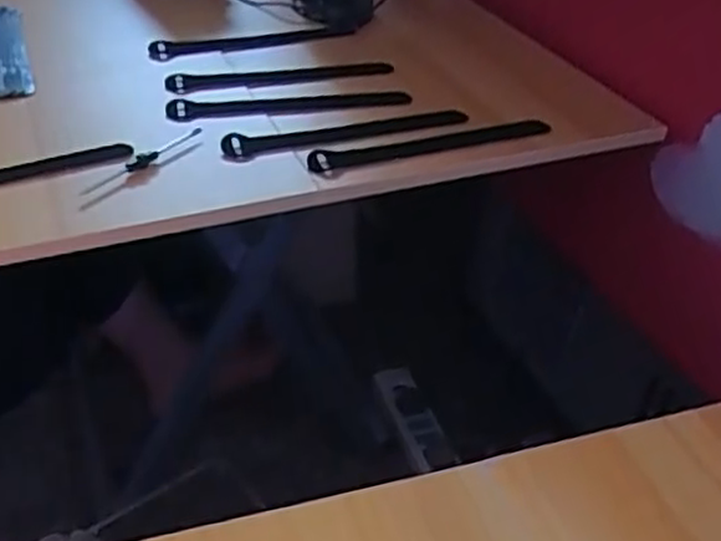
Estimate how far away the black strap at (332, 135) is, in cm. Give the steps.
Endpoints: (220, 149), (464, 122)
True size ≈ 18.6 cm
Size in the image = √((464 - 220)² + (149 - 122)²) = 245 px
Focal length ≈ 800 px
Distance = focal length · true size / size in the image = 800 · 18.6 / 245 = 60.7 cm
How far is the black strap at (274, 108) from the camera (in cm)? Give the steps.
Endpoints: (165, 110), (411, 102)
True size ≈ 19.7 cm
Size in the image = √((411 - 165)² + (110 - 102)²) = 246 px
Distance = focal length · true size / size in the image = 800 · 19.7 / 246 = 64.1 cm
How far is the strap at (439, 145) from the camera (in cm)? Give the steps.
Endpoints: (306, 163), (550, 130)
True size ≈ 18.8 cm
Size in the image = √((550 - 306)² + (163 - 130)²) = 246 px
Distance = focal length · true size / size in the image = 800 · 18.8 / 246 = 61.1 cm
